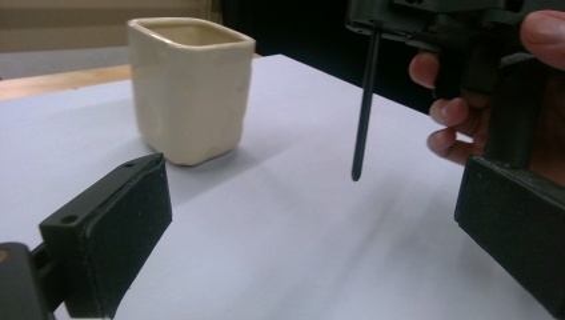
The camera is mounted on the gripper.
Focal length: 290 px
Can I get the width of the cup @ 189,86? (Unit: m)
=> Just about 0.096 metres.
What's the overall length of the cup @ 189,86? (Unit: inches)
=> Maybe 5.3 inches.
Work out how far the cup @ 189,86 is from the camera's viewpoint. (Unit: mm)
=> About 210 millimetres from the camera.
